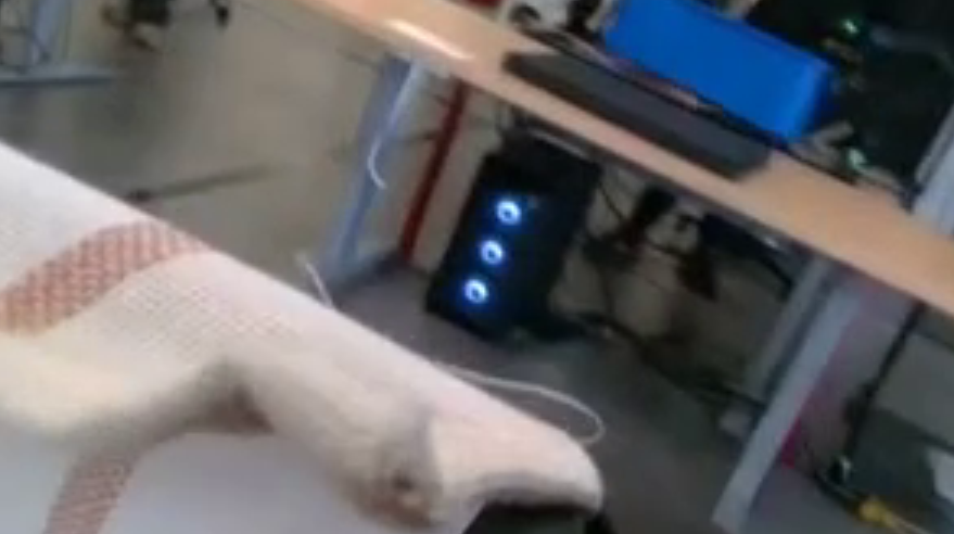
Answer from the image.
### How much distance separates the camera from the blue box (feet)?
8.7

### Before the grasp: does the blue box fit within a 1.4 ft grip aperture?
yes

### How far does the blue box extend at its longest (feet)?
1.9

